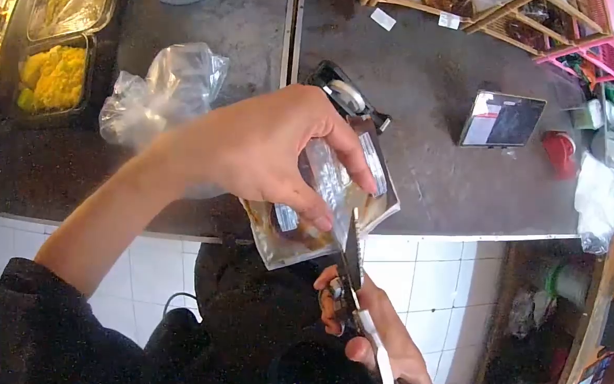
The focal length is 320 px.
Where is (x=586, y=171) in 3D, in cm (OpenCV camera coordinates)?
(96.7, -7.1, 79.3)

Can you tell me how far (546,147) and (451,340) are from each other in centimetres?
140.5

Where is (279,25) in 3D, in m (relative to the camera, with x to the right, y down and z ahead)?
(-0.066, -0.398, 0.694)

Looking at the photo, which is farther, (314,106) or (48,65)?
(48,65)

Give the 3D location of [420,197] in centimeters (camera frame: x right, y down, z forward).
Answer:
(28.9, 1.4, 78.1)

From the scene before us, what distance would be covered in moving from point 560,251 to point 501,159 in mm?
1141

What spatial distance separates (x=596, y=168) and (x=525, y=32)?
0.537 metres

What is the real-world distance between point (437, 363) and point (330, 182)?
80.47 inches

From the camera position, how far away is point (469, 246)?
65.45 inches

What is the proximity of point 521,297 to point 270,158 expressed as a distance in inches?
76.89

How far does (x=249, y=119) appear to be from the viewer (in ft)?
0.594

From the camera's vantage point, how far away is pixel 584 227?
837 millimetres

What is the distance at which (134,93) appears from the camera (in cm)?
55.7

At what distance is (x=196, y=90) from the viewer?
0.623 m

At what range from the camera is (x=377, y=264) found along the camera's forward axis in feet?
5.459

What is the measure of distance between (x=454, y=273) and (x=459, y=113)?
1218 millimetres

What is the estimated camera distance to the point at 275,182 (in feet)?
0.640

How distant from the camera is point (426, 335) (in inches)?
67.82

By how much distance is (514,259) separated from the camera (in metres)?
1.565
